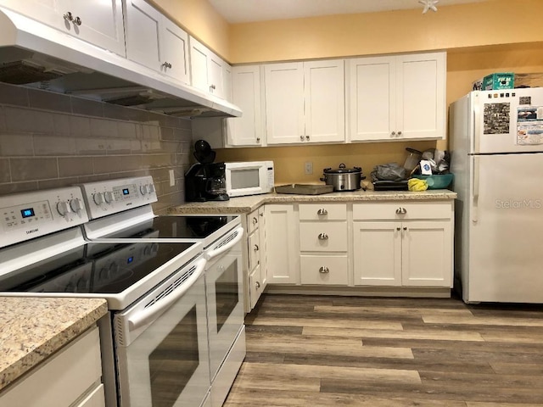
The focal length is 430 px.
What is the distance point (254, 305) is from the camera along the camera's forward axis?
10.8 feet

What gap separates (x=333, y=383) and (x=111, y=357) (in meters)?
1.48

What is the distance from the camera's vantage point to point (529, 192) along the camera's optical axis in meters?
3.03

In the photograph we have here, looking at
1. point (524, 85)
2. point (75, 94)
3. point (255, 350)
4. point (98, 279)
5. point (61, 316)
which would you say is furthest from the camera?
point (524, 85)

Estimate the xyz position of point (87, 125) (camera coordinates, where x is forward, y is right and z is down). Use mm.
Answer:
(2102, -903, -386)

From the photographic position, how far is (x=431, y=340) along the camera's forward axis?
2740 millimetres

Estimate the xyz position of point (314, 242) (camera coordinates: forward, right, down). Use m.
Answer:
(3.54, 0.35, 0.33)

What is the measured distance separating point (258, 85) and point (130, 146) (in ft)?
5.26

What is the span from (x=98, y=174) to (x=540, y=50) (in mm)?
3630

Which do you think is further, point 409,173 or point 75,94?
point 409,173

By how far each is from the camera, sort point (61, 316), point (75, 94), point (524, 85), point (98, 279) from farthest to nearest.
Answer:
point (524, 85)
point (75, 94)
point (98, 279)
point (61, 316)

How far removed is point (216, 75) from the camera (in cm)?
338

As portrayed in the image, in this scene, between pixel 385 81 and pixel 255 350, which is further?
pixel 385 81

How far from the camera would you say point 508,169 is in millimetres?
3033

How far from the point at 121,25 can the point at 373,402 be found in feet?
7.14

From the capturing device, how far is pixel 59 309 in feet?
3.46

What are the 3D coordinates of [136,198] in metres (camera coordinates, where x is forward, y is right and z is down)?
(2.38, -0.75, -0.03)

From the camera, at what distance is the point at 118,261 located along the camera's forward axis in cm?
154

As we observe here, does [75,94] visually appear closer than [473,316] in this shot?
Yes

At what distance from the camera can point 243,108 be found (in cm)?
379

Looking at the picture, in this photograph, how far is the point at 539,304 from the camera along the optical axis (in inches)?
129

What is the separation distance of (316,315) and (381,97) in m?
1.85

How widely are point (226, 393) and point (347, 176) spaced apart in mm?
2130
